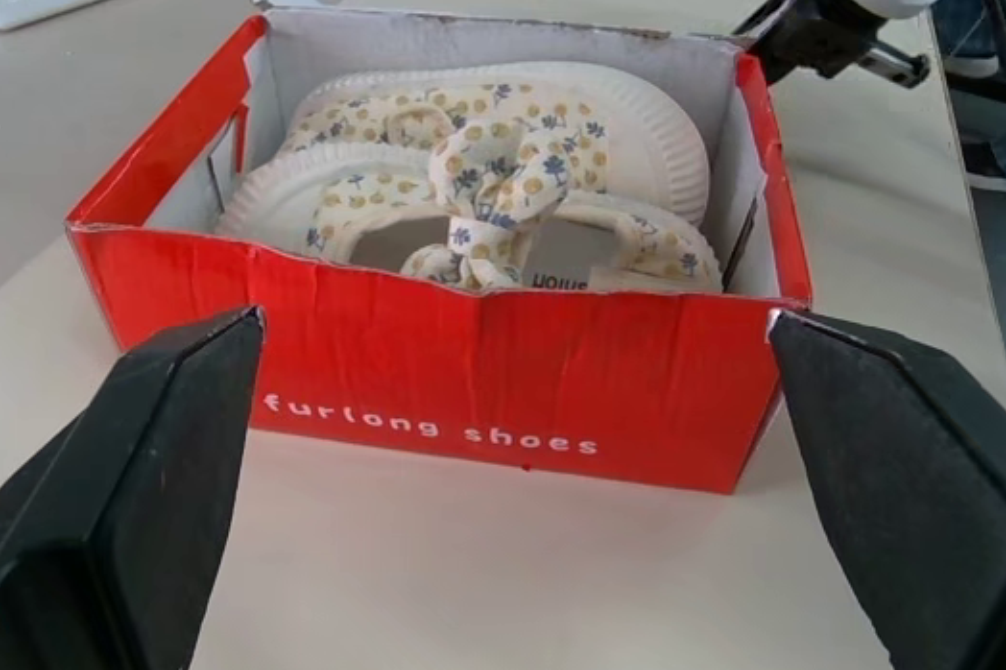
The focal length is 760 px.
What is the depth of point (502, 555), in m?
0.204
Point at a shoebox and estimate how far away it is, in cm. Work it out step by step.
Position in the image: (632, 386)
Edges: (90, 191), (807, 276)
Size in pixels = sqrt((807 - 90)**2 + (276 - 191)**2) = 722 px
Actual size ~ 20.1 cm
Depth = focal length * actual size / size in pixels = 760 * 20.1 / 722 = 21.2 cm
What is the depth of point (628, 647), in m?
0.185
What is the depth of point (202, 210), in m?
0.269
